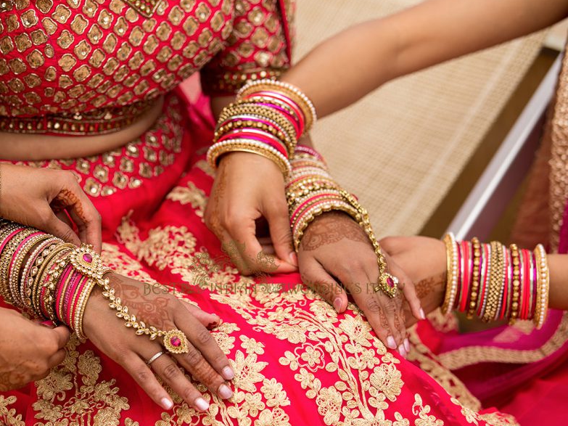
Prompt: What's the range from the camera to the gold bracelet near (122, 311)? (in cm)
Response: 124.6cm.

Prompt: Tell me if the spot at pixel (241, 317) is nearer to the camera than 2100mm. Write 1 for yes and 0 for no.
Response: 1

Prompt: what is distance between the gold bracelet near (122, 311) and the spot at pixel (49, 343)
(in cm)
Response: 8.9cm.

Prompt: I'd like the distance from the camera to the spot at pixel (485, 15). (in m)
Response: 1.571m.

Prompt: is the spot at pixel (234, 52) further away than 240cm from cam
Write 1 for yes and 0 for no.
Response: 0

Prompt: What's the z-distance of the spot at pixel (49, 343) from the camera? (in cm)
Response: 122.4cm.

